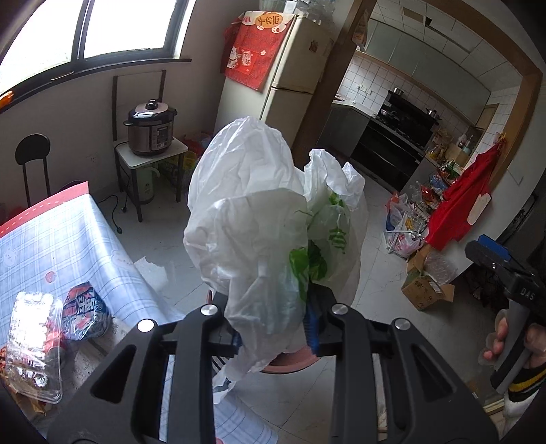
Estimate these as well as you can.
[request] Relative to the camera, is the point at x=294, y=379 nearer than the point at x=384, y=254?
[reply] yes
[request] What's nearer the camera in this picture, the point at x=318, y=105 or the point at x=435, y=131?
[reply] the point at x=318, y=105
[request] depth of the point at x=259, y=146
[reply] ~0.09 m
